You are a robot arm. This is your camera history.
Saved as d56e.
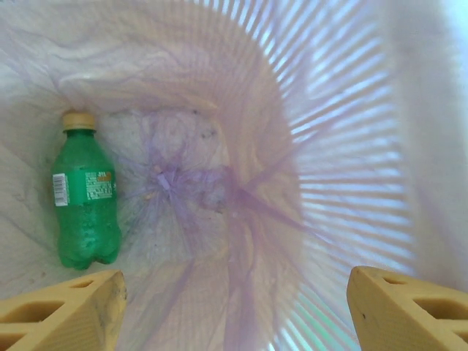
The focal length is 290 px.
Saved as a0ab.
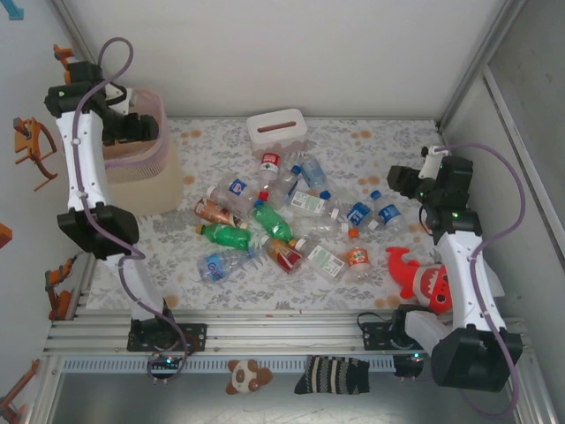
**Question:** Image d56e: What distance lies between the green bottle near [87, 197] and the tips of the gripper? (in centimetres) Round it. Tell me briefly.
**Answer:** About 24 cm.

